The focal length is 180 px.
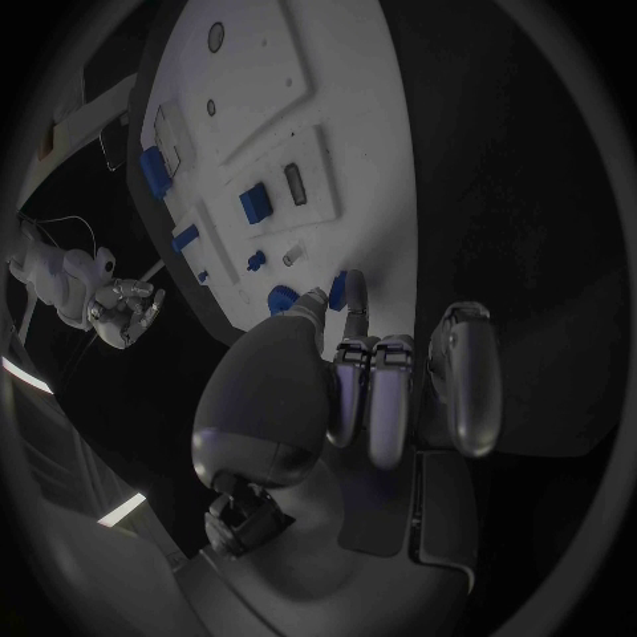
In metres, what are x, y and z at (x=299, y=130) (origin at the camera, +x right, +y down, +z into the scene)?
(-0.015, -0.103, 0.098)

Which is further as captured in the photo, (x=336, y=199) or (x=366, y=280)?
(x=366, y=280)

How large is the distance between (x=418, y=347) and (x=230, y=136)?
0.755ft

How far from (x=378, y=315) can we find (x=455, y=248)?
0.264ft

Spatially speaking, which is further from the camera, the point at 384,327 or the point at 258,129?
the point at 384,327

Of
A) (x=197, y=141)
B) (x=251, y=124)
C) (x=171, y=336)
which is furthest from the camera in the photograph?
(x=171, y=336)

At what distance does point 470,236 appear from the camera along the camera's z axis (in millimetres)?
89

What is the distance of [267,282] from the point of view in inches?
8.60

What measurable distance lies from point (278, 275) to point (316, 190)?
10.5cm

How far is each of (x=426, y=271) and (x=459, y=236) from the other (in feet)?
0.107

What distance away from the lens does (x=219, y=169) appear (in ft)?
0.477

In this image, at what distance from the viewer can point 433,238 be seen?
10.4 cm

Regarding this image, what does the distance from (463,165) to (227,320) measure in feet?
1.518

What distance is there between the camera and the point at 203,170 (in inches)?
6.10

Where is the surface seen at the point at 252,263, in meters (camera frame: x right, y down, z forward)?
(-0.073, -0.048, 0.185)

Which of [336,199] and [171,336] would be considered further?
[171,336]

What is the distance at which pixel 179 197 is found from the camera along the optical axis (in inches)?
8.14

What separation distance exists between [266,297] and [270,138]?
0.539 ft

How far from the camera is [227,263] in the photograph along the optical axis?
230 millimetres

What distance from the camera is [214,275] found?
10.11 inches

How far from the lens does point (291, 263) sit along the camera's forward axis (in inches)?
6.11

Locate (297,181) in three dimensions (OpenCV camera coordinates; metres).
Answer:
(-0.016, -0.076, 0.112)

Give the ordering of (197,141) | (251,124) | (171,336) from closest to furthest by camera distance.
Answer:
(251,124), (197,141), (171,336)
